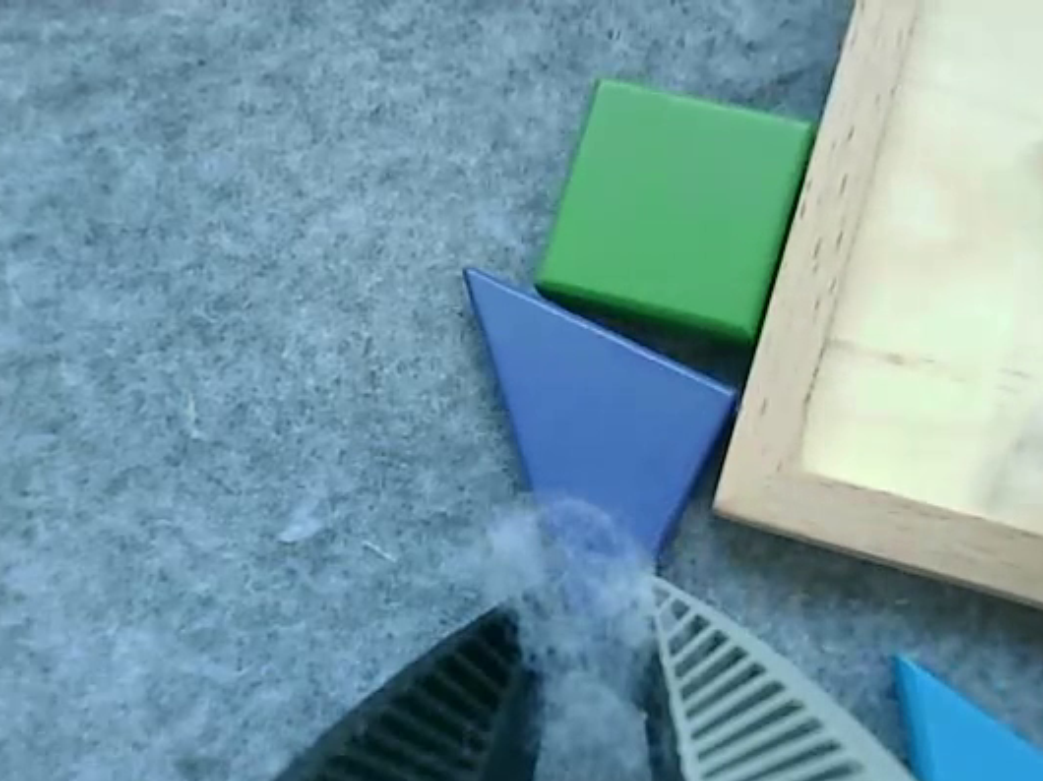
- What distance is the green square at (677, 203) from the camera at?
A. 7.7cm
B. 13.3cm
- B
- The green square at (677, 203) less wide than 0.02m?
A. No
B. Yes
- A
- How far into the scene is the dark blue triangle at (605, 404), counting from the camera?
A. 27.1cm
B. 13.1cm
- B
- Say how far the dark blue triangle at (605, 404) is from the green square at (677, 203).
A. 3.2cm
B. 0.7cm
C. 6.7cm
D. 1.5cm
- A
